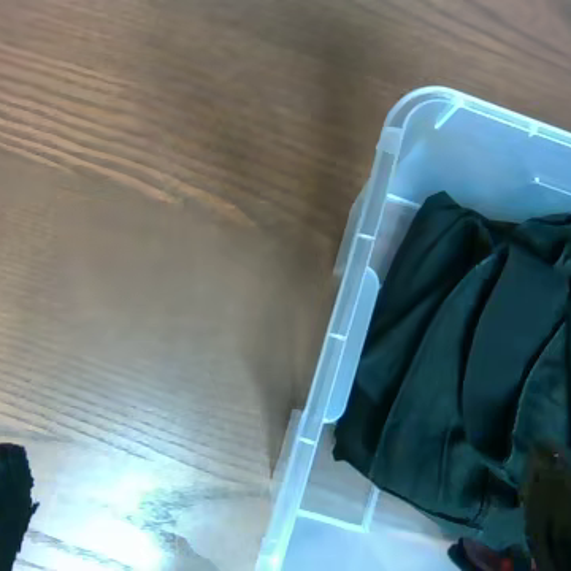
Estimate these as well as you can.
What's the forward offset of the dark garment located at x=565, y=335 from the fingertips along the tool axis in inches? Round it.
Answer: About 7 in, forward only.
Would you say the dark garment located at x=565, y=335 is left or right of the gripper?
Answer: For the dark garment located at x=565, y=335, it's right.
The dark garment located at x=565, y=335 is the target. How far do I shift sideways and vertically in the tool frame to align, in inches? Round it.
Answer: Move 7 in right and 3 in down.
